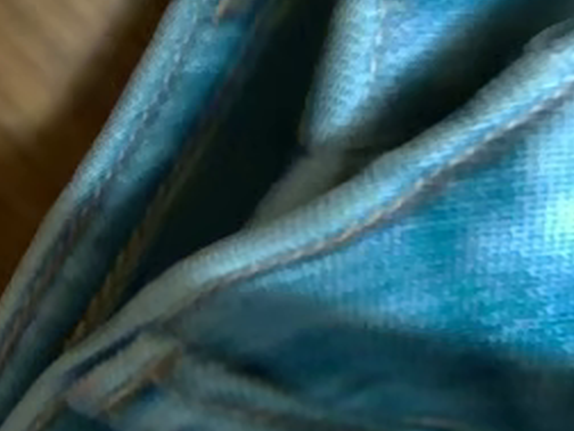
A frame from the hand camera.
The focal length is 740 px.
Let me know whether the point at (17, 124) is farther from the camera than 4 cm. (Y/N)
Y
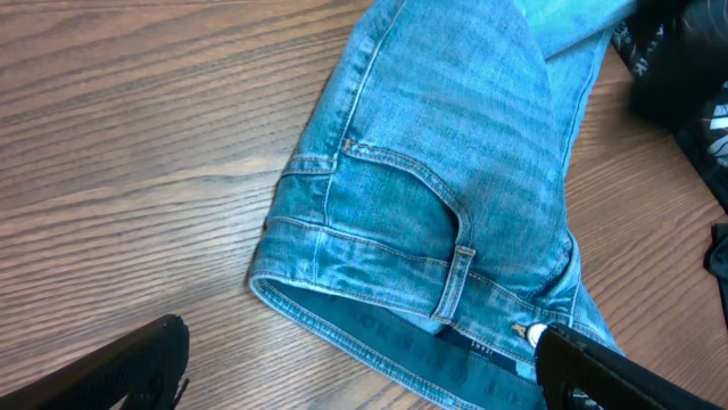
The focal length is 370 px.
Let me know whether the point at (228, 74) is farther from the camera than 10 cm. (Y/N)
Y
